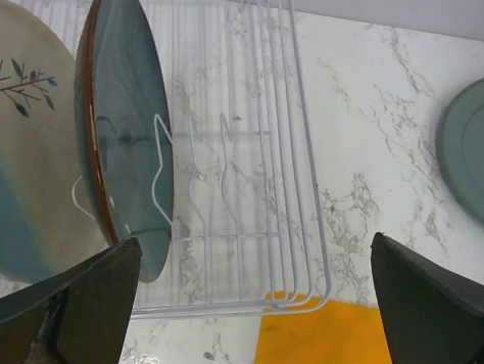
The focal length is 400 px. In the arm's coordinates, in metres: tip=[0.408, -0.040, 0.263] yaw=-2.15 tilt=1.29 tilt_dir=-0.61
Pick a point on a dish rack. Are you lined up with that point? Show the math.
Dish rack: pixel (299, 155)
Going straight down, the gripper lands at: (229, 322)
Gap right in the picture: about 0.073 m
Gap up in the picture: about 0.177 m
Picture right, in the arm's axes = (cos(yaw), sin(yaw)) = (cos(-2.15), sin(-2.15)) = (-0.547, -0.837)
Picture up, in the arm's axes = (-sin(yaw), cos(yaw)) = (0.837, -0.547)
Move = gap right * picture right + gap up * picture up = 0.073 * (-0.547, -0.837) + 0.177 * (0.837, -0.547) = (0.108, -0.158) m
Goal = tip + move = (0.408, -0.040) + (0.108, -0.158) = (0.516, -0.198) m
Length of the move = sqrt(0.108^2 + (-0.158)^2) = 0.191 m
Lined up (within 0.02 m)? 0.191 >= 0.02, so no
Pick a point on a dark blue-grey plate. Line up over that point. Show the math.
Dark blue-grey plate: pixel (125, 135)
Going straight down, the gripper lands at: (229, 322)
Gap right in the picture: about -0.078 m
Gap up in the picture: about 0.103 m
Picture right, in the arm's axes = (cos(yaw), sin(yaw)) = (cos(-2.15), sin(-2.15)) = (-0.547, -0.837)
Picture up, in the arm's axes = (-sin(yaw), cos(yaw)) = (0.837, -0.547)
Move = gap right * picture right + gap up * picture up = -0.078 * (-0.547, -0.837) + 0.103 * (0.837, -0.547) = (0.129, 0.009) m
Goal = tip + move = (0.408, -0.040) + (0.129, 0.009) = (0.537, -0.031) m
Length of the move = sqrt(0.129^2 + 0.009^2) = 0.129 m
Already lined up (within 0.02 m)? 0.129 >= 0.02, so no
